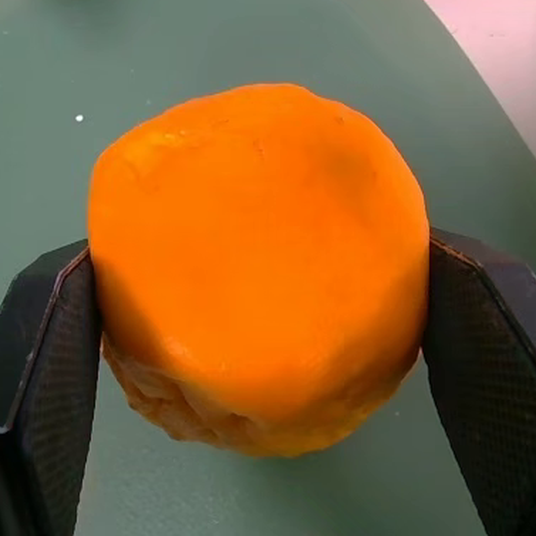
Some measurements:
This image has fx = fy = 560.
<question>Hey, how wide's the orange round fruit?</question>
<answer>Approx. 50 mm.</answer>
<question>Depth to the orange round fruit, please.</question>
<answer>Approx. 80 mm.</answer>
